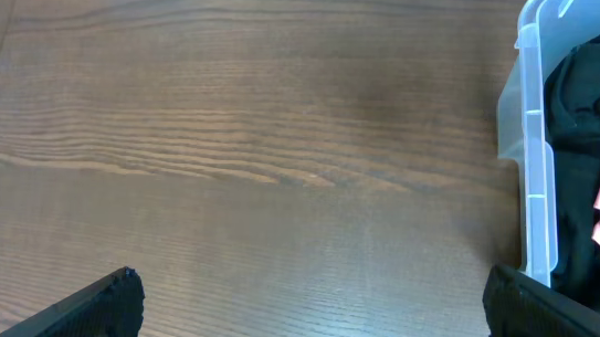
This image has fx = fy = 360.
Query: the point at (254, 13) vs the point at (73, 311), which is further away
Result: The point at (254, 13).
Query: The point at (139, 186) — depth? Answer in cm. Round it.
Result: 43 centimeters.
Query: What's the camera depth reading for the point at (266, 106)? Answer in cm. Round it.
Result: 41 centimeters.
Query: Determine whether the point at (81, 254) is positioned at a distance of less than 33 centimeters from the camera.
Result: No.
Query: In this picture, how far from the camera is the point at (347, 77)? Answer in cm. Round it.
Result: 39 centimeters.
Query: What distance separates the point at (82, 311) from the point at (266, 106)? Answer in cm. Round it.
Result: 35 centimeters.
